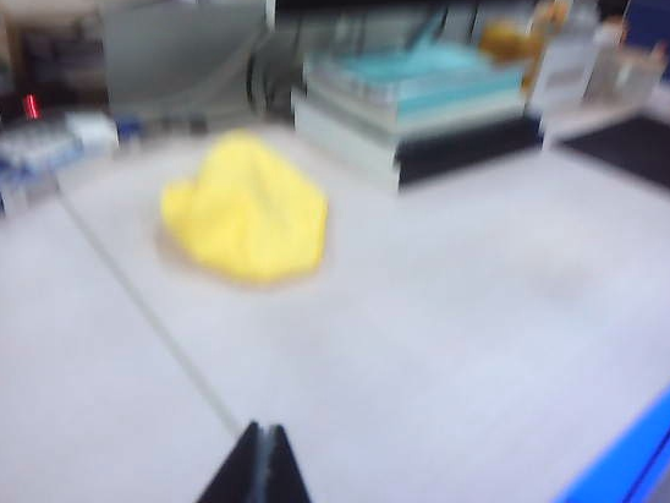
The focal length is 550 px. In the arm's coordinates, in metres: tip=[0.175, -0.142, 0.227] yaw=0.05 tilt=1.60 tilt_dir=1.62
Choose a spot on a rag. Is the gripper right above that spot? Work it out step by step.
Rag: at (245, 220)
Spot straight below the gripper: below the image
Offset right in the image ≈ -0.051 m
Offset up in the image ≈ 0.362 m
Image right, in the arm's axes = (cos(yaw), sin(yaw)) = (cos(0.05), sin(0.05)) = (0.999, 0.050)
Image up, in the arm's axes = (-sin(yaw), cos(yaw)) = (-0.050, 0.999)
Move = offset right * image right + offset up * image up = -0.051 * (0.999, 0.050) + 0.362 * (-0.050, 0.999) = (-0.069, 0.359) m
Goal = tip + move = (0.175, -0.142) + (-0.069, 0.359) = (0.106, 0.217) m
Length of the move = sqrt((-0.069)^2 + 0.359^2) = 0.366 m
Lined up (within 0.02 m)? 0.366 >= 0.02, so no
